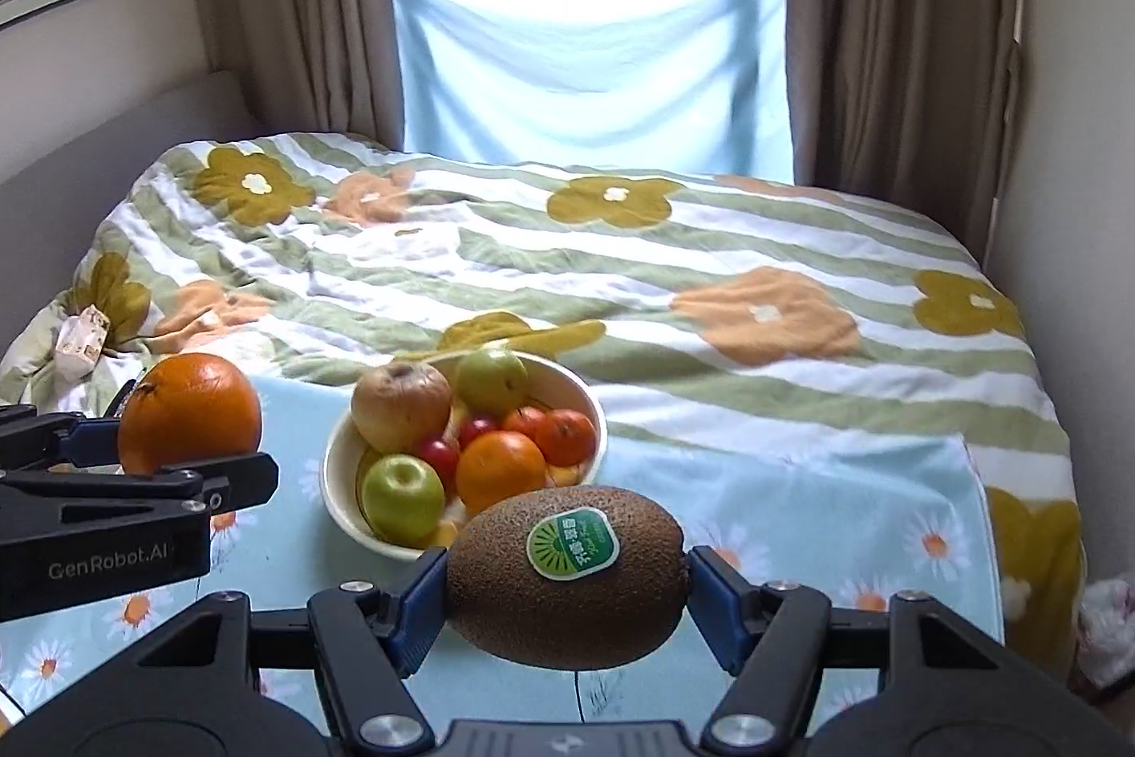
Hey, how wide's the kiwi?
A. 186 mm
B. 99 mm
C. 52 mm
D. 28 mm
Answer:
C. 52 mm
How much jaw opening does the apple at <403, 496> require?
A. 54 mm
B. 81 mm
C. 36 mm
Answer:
A. 54 mm
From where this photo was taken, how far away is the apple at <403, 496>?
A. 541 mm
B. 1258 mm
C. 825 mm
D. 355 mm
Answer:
D. 355 mm
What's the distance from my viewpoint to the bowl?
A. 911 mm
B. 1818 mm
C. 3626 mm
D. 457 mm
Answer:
D. 457 mm
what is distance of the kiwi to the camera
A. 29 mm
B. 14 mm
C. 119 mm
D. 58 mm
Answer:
C. 119 mm
